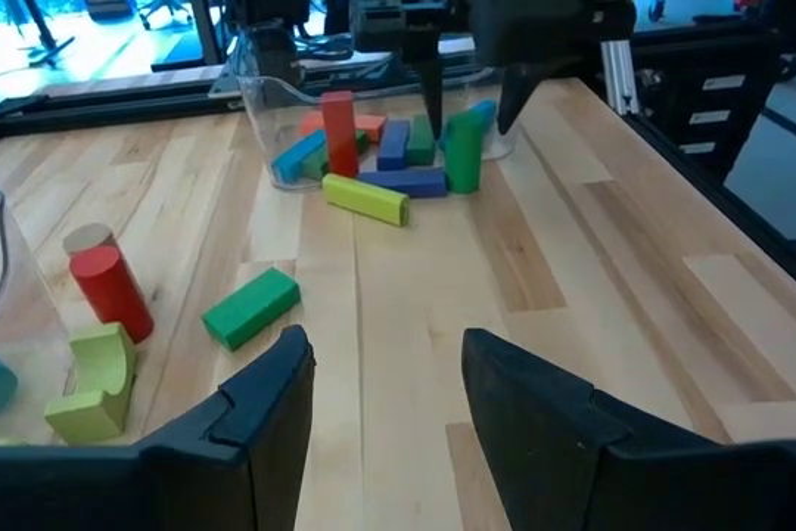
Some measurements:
the red cylinder left-right offset: 5.9 inches to the left
the yellow-green arch lateral position vs fingertips: 5.6 inches to the left
Euclidean distance to the green bar from fingertips: 8.2 inches
the yellow-green arch distance from viewpoint: 9.7 inches
the yellow-green arch above/below tool axis (wrist cam): 3.6 inches down
gripper advance to level with the red cylinder: 6.6 inches
